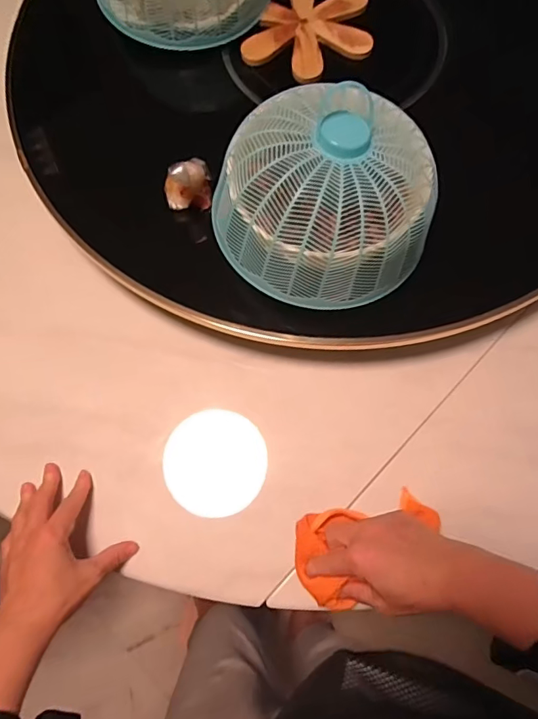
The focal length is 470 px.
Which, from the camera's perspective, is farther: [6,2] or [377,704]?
[6,2]

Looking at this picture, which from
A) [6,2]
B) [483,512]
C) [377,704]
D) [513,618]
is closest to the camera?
[513,618]

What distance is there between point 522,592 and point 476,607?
34mm

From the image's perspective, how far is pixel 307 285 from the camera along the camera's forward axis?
1.364 feet

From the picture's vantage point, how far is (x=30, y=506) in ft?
1.450

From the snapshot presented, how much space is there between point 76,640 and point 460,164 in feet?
4.072

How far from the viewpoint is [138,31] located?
54.3 centimetres

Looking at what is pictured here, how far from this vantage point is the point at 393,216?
37.9cm

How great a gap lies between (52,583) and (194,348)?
0.262 m

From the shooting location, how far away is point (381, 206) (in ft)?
1.229

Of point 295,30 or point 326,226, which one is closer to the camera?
point 326,226

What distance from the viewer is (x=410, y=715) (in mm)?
349

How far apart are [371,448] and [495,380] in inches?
6.14

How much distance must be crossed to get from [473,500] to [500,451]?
62 millimetres

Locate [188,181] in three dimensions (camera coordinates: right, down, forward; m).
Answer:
(-0.078, -0.175, 0.462)

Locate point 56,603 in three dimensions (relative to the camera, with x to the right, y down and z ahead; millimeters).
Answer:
(-169, 195, 374)

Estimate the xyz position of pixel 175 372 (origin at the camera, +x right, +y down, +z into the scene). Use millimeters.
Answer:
(-106, 15, 527)

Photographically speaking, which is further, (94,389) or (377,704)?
(94,389)

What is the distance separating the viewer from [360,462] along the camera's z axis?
0.496m

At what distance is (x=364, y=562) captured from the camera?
375mm

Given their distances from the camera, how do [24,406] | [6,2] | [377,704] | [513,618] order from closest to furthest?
[513,618] → [377,704] → [24,406] → [6,2]

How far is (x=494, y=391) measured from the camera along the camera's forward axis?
1.645ft

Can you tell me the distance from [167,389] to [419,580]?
0.317 meters
